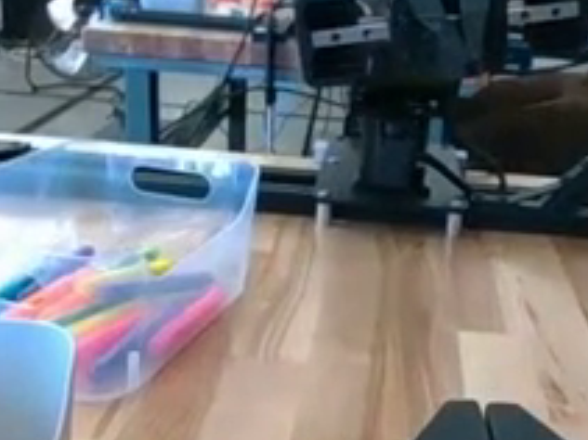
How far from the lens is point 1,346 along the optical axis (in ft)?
1.179

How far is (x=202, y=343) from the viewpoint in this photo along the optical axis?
527 millimetres

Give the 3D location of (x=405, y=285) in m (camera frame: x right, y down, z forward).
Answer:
(0.079, 0.046, 0.621)

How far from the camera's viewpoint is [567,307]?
59.3 cm

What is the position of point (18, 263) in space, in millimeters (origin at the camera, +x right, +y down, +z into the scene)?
(-178, 30, 619)

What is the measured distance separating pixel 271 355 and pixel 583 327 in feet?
0.675

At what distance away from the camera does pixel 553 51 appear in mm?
587

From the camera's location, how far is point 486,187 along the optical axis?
2.537 ft

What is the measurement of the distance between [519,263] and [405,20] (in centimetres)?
21.8

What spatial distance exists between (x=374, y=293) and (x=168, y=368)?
16.5 cm

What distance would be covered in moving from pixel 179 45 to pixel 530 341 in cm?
92.5

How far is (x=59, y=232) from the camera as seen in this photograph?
672 mm

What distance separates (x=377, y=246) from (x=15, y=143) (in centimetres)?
35.3

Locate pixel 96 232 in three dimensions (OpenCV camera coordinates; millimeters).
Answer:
(-139, 11, 674)

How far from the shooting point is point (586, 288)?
0.628 m

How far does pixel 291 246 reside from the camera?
27.03 inches

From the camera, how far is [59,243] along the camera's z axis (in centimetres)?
65.8
